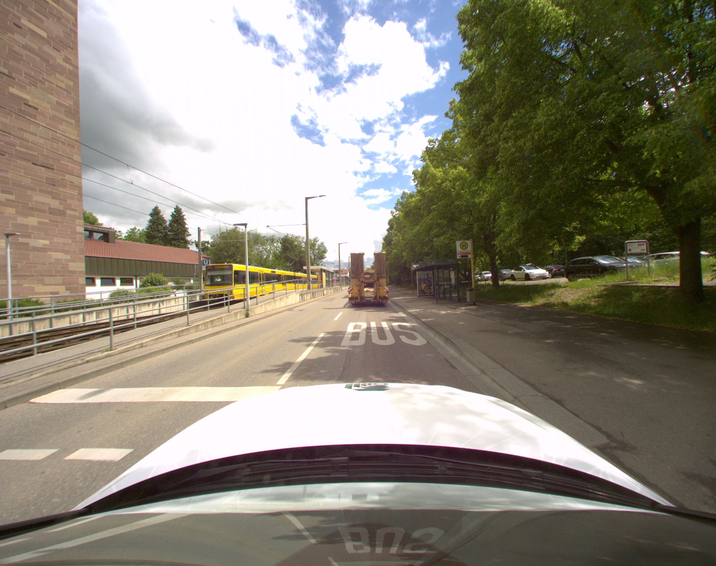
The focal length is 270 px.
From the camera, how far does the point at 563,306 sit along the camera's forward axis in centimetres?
1089

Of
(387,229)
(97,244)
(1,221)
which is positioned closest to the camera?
(1,221)

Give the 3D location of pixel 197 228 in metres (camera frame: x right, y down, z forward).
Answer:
(-15.59, -4.88, 25.28)

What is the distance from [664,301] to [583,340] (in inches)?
208

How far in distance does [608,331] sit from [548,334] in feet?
4.53

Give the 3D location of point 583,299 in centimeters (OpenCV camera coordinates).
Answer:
(910, 73, 1104)

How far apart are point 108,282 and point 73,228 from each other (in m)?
7.78

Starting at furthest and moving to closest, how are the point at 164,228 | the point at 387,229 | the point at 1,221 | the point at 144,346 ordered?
the point at 164,228 → the point at 387,229 → the point at 1,221 → the point at 144,346

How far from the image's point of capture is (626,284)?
11308mm

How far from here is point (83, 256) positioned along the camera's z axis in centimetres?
2039

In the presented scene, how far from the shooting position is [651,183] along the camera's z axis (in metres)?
5.43

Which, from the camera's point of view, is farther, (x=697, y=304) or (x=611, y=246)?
(x=611, y=246)

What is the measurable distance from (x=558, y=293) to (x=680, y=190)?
10.7 meters

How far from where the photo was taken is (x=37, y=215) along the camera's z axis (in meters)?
18.1

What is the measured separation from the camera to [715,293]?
6.89 m

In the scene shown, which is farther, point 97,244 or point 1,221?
point 97,244

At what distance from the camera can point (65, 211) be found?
19465mm

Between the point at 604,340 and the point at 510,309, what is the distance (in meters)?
5.61

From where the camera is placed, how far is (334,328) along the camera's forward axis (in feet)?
29.3

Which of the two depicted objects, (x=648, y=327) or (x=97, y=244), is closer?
(x=648, y=327)

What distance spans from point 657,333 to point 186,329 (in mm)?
11693

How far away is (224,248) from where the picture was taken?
38370 mm

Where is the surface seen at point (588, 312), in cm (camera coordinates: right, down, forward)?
(760, 104, 904)
